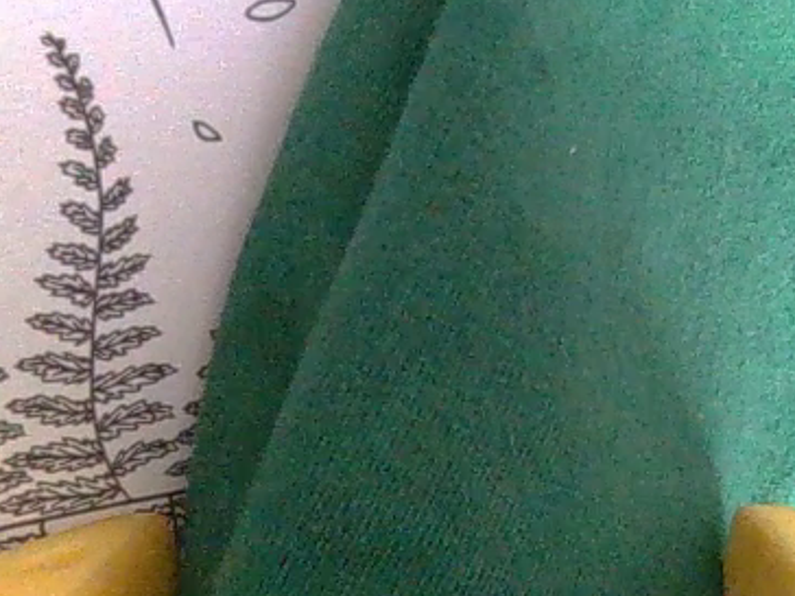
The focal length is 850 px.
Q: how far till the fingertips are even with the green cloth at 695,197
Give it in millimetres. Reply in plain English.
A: Roughly 37 mm ahead of the tips.
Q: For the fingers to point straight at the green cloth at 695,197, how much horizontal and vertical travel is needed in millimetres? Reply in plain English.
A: 34 mm right and 26 mm up should do it.
